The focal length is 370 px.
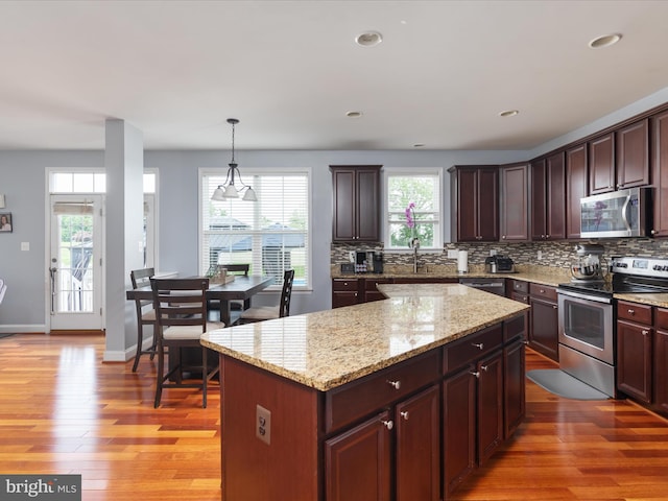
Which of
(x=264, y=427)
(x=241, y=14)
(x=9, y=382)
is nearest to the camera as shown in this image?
(x=264, y=427)

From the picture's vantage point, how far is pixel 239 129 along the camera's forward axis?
435 centimetres

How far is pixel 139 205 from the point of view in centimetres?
438

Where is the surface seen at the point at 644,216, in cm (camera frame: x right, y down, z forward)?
(259, -28, 307)

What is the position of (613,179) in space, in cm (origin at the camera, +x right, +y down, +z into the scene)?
(262, -67, 346)

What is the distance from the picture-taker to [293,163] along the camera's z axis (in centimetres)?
538

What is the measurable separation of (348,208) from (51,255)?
4.29m

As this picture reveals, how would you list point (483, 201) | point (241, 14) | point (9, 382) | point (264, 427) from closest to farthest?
point (264, 427) → point (241, 14) → point (9, 382) → point (483, 201)

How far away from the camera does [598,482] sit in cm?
195

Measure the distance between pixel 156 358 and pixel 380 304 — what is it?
10.3ft

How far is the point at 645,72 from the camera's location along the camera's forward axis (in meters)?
2.95

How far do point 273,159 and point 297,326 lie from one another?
13.2 feet

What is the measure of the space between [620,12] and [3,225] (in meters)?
7.20

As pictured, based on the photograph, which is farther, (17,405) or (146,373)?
(146,373)

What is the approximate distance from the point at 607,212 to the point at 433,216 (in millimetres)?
2311

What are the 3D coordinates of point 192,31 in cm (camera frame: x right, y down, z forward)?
(-90, -140, 236)

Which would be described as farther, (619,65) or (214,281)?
(214,281)

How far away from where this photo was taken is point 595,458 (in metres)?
2.17

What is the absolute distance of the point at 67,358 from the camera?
13.5ft

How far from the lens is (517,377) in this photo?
2254mm

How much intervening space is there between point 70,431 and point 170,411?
0.63 meters

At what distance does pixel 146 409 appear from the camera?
112 inches

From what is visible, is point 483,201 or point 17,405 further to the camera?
point 483,201
